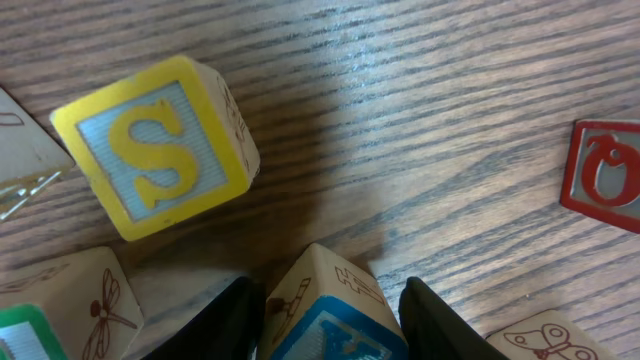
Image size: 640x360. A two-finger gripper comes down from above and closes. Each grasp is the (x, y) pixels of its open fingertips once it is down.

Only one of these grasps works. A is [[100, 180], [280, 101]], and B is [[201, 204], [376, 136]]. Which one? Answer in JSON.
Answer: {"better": "A", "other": "finger_hits_object"}

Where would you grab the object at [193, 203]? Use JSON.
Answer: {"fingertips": [[155, 8], [219, 253]]}

